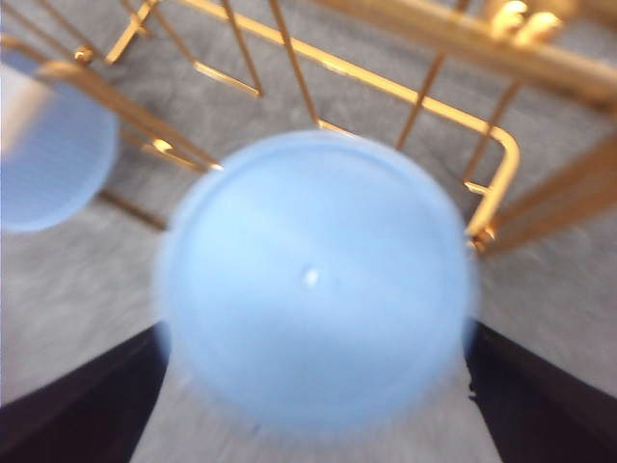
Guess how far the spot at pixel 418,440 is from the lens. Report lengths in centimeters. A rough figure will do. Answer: 21 cm
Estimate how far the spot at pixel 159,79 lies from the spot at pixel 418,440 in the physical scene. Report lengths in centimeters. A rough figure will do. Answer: 25 cm
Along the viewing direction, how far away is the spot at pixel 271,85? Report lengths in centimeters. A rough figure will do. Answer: 25 cm
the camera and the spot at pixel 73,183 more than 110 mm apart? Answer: yes
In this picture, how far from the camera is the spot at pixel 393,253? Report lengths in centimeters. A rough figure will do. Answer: 9 cm
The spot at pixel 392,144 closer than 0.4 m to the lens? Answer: yes
